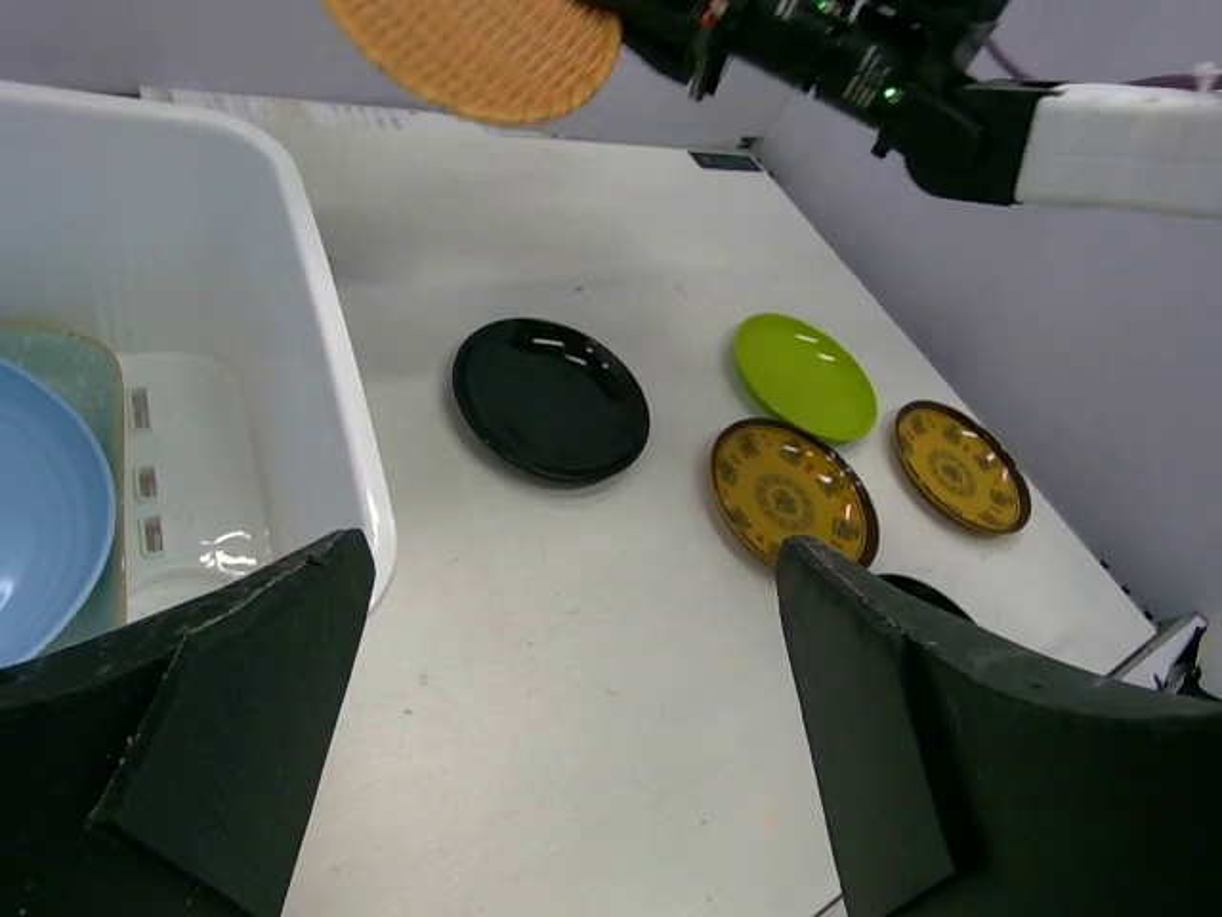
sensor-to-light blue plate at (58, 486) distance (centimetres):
35
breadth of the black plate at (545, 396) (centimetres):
15
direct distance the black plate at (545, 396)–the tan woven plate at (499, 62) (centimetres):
22
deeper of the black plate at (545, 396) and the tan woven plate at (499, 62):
black plate
